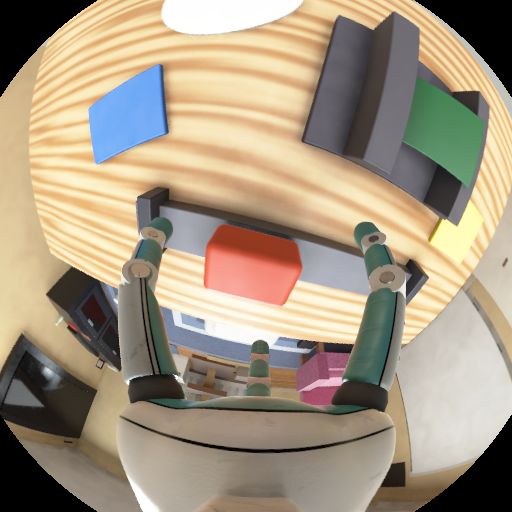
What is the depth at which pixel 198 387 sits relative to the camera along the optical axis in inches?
76.77

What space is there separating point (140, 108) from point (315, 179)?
0.744 feet

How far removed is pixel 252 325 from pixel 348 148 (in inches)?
12.91

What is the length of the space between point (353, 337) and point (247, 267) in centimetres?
35.1

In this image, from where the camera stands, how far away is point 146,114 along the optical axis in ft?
0.451

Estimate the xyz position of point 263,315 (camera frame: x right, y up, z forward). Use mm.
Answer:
(14, -108, 318)

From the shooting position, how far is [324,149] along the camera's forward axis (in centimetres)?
15.2

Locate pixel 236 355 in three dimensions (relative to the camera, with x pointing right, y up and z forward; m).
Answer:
(-0.250, -1.277, 2.080)

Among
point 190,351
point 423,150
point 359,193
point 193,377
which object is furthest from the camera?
point 193,377

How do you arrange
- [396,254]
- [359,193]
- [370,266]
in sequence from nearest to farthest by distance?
[370,266] → [359,193] → [396,254]

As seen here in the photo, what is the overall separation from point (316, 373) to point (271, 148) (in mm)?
1787

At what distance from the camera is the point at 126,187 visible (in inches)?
7.91

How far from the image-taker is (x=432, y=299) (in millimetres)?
269

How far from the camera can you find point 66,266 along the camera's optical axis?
4.552 feet

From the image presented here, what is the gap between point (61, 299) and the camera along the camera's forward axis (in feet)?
3.561

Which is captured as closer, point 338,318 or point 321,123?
point 321,123

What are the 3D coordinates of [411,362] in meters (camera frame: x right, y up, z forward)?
(2.260, -1.548, 1.610)

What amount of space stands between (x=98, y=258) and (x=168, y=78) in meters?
0.361

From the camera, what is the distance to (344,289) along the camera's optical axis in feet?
0.769

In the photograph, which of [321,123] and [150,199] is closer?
[321,123]

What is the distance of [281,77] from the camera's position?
0.120 metres

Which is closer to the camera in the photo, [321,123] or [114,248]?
[321,123]

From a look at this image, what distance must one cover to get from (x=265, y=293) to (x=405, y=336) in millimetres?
489
